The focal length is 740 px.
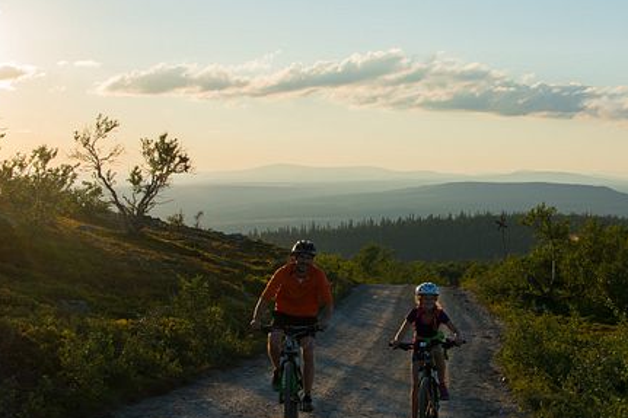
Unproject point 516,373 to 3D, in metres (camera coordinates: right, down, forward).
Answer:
(5.20, 4.23, 18.61)

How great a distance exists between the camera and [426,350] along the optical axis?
1169 cm

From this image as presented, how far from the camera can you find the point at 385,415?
1428 centimetres

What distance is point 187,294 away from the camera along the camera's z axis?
76.9ft

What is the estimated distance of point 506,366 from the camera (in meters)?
19.9

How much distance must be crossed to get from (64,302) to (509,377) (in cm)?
1436

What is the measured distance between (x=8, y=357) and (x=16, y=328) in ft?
4.65

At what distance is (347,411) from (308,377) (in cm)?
229

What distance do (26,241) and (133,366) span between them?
65.1 ft

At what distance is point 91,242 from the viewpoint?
40487 mm

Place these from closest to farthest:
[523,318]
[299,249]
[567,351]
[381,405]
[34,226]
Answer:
1. [299,249]
2. [381,405]
3. [567,351]
4. [523,318]
5. [34,226]

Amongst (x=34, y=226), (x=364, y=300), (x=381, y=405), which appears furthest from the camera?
(x=364, y=300)

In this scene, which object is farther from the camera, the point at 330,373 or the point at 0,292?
the point at 0,292

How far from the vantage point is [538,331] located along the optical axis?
19935mm

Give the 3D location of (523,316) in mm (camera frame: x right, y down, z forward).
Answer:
(6574, 3385, 22695)

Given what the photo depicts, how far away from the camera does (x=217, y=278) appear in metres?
38.4

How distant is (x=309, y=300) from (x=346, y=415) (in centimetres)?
299

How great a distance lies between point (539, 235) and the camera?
52.3 meters

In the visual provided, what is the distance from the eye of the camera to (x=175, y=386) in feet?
53.7

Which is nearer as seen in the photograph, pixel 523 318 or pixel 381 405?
pixel 381 405

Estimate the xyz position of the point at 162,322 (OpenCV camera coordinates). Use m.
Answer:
(-4.20, 3.18, 20.94)

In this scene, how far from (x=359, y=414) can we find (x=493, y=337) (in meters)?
15.7

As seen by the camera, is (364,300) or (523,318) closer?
(523,318)
